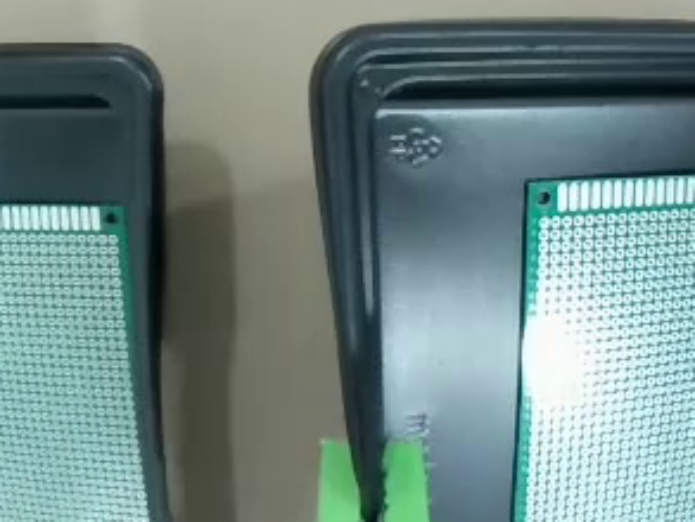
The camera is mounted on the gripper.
Check which of the point at (105, 516) and the point at (366, 200) is farther from the camera. Answer: the point at (105, 516)
Check which of the point at (79, 117) and the point at (413, 473) is farther from the camera. Answer: the point at (79, 117)
Check which of the point at (390, 340) and the point at (335, 84) is farther from the camera. Answer: the point at (390, 340)
